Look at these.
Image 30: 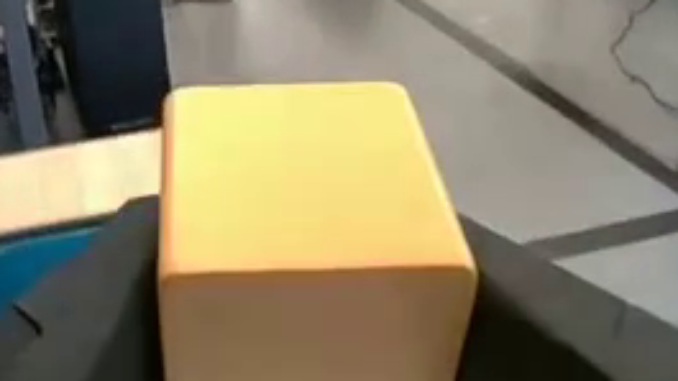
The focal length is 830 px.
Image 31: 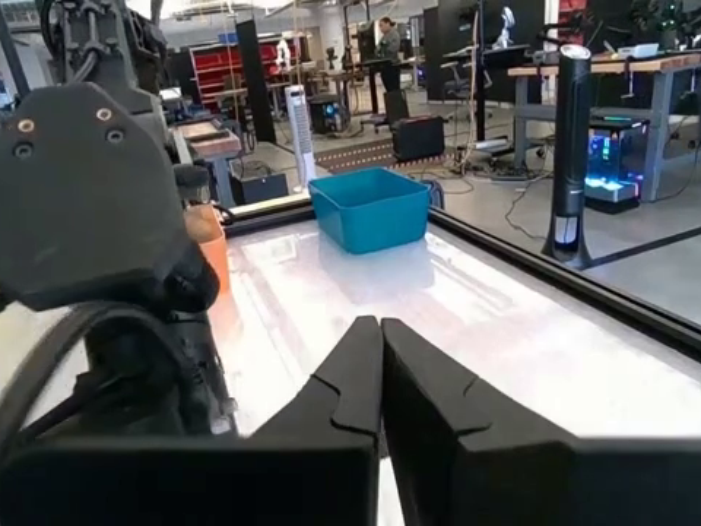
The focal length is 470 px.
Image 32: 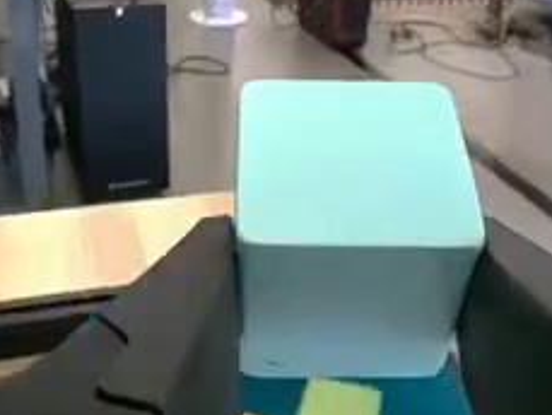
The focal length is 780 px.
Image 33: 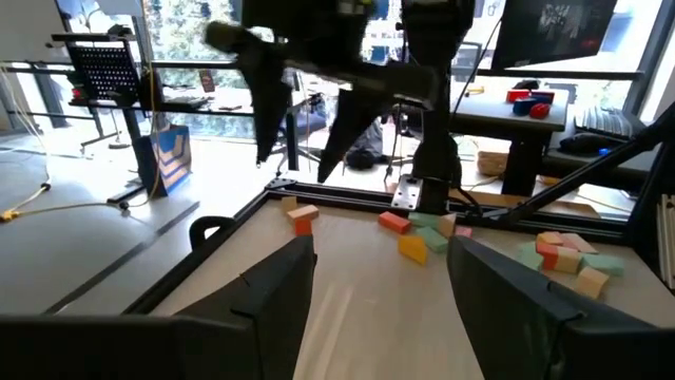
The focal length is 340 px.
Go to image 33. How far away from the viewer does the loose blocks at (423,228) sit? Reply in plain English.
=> Looking through the camera, the loose blocks at (423,228) are about 0.64 meters away.
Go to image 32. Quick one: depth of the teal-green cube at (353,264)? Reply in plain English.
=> Measured from the camera, the teal-green cube at (353,264) is 0.10 meters away.
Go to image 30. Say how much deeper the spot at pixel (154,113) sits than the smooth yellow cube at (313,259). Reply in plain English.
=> Behind the smooth yellow cube at (313,259), at a greater camera distance, sits the spot at pixel (154,113), by 2.09 meters.
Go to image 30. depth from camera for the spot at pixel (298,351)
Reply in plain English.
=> The estimated depth of the spot at pixel (298,351) from the camera is 0.09 meters.
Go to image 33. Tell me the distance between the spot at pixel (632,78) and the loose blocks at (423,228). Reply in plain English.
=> The distance from the spot at pixel (632,78) to the loose blocks at (423,228) is 3.34 meters.
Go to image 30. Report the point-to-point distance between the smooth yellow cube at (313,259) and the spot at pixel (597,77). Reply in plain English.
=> The actual distance between the smooth yellow cube at (313,259) and the spot at pixel (597,77) is close to 2.58 meters.
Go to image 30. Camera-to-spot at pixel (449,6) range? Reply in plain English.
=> From where the picture was taken, the spot at pixel (449,6) is about 3.04 meters away.
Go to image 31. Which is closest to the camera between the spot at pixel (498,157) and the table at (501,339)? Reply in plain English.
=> Between the table at (501,339) and the spot at pixel (498,157), the nearer to the camera turns out to be the table at (501,339).
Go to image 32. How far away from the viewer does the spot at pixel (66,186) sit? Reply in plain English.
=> The spot at pixel (66,186) appears at a camera distance of 2.21 meters.
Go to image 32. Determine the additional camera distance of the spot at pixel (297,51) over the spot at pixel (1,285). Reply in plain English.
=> Taking the spot at pixel (1,285) as the reference, the spot at pixel (297,51) is farther away by 3.09 meters.
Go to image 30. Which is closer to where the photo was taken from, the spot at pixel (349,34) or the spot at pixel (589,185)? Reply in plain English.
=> The nearer to the camera, of the spot at pixel (349,34) and the spot at pixel (589,185), is the spot at pixel (589,185).
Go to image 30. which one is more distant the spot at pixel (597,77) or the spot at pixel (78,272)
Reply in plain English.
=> Of the two, the spot at pixel (597,77) and the spot at pixel (78,272), the farther is the spot at pixel (597,77).
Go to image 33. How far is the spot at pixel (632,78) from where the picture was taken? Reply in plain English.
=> The depth of the spot at pixel (632,78) is 2.84 meters.
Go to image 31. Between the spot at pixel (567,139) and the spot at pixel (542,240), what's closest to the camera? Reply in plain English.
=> Between the spot at pixel (542,240) and the spot at pixel (567,139), the nearer to the camera turns out to be the spot at pixel (567,139).
